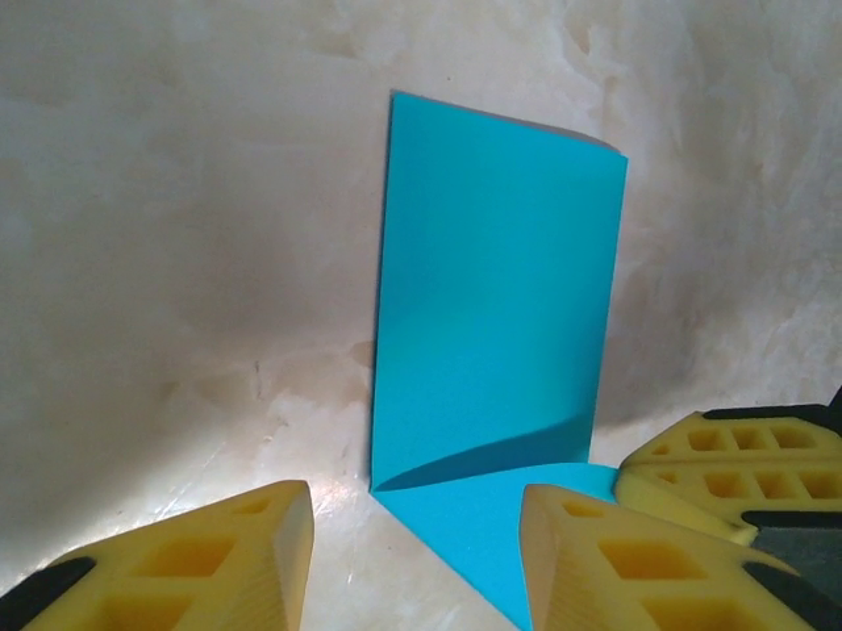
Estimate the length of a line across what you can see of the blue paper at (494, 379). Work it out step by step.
Physical span ≈ 15.2 cm
Edge pixels: (485, 595), (507, 120)
Apparent span = √((507 - 485)² + (595 - 120)²) = 476 px
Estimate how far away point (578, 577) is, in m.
0.07
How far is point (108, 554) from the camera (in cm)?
6.6
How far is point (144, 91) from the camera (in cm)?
9.0
